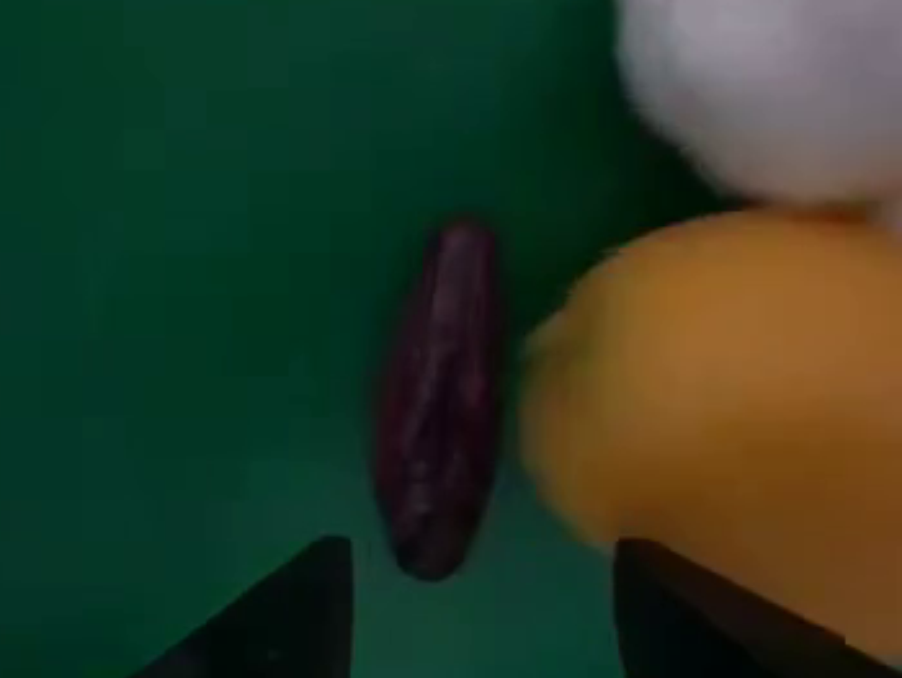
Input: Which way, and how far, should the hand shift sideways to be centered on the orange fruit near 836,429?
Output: right 42 mm
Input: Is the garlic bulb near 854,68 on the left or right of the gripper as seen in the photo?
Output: right
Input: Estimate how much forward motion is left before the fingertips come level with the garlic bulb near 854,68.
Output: 6 mm
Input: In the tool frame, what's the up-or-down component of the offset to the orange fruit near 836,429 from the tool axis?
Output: up 21 mm
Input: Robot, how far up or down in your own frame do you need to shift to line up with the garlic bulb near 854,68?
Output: up 63 mm
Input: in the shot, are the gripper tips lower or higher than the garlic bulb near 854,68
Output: lower
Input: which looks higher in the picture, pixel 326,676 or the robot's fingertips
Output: the robot's fingertips
